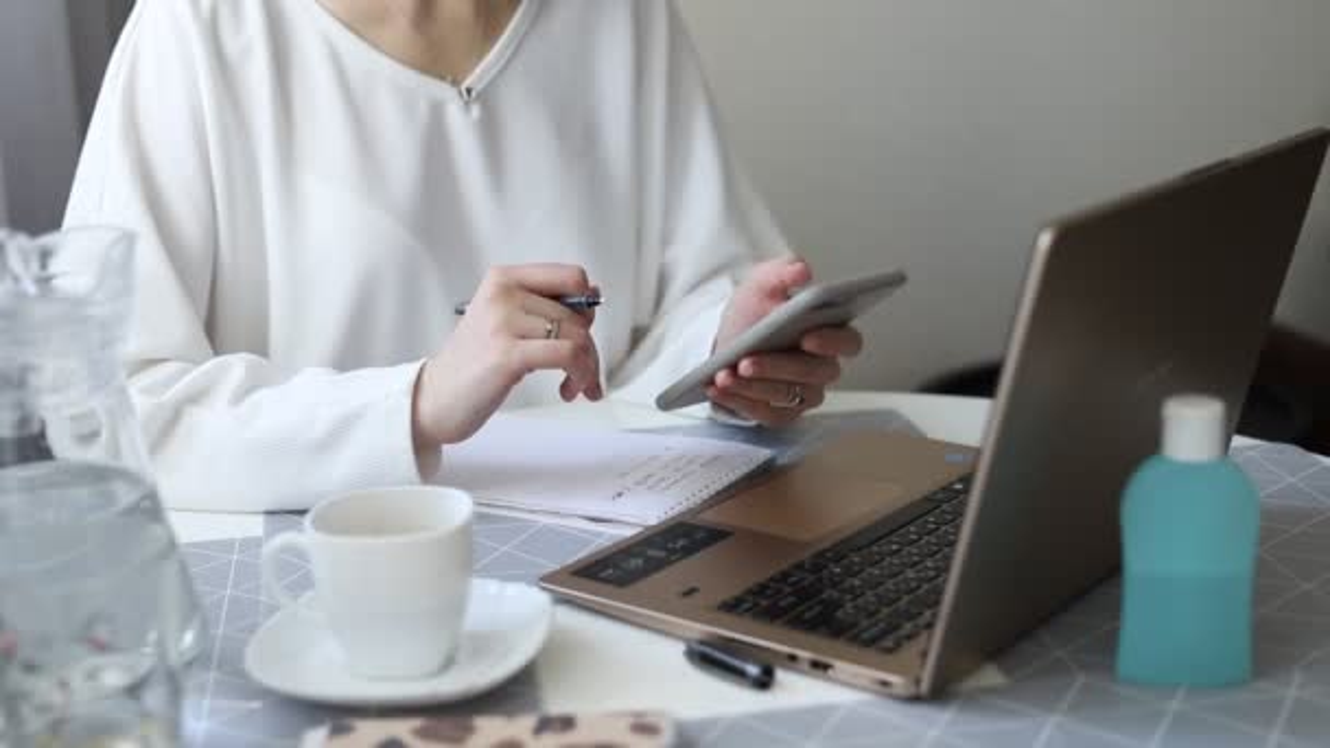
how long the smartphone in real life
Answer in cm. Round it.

15 cm

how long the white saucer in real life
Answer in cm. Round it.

14 cm

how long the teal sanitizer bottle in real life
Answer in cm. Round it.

13 cm

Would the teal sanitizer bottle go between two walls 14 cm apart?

Yes

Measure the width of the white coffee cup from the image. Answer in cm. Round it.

9 cm

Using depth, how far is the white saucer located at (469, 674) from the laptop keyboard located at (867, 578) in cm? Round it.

22 cm

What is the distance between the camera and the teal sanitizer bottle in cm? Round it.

113 cm

